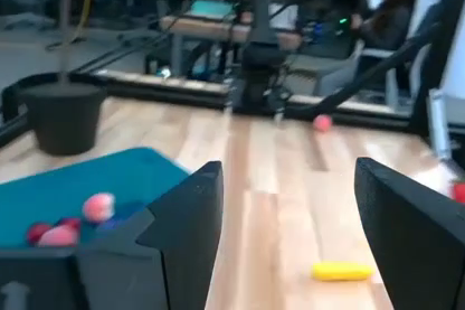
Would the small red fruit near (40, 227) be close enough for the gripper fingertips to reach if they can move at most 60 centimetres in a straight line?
yes

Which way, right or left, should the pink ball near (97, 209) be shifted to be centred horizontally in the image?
right

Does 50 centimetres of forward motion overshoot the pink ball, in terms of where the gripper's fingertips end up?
yes

